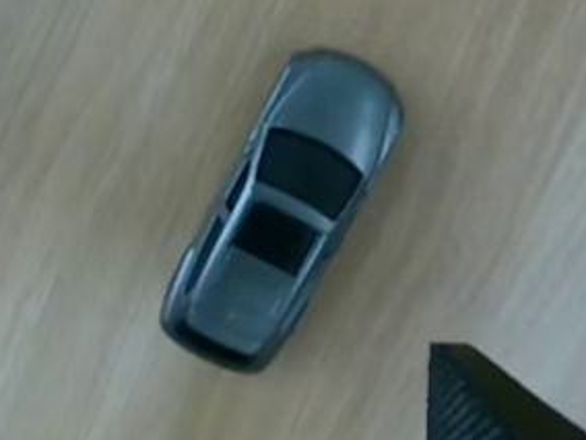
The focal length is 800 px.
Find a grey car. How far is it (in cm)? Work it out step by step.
Position in the image: (281, 215)
Edge pixels: (205, 356), (363, 62)
Apparent size = sqrt((363 - 205)^2 + (356 - 62)^2) = 334 px
Real size ≈ 6.7 cm
Distance from the camera = focal length * real size / apparent size = 800 * 6.7 / 334 = 16.0 cm
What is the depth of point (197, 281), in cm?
15.9
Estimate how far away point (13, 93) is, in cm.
17.2
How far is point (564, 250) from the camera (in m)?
0.174
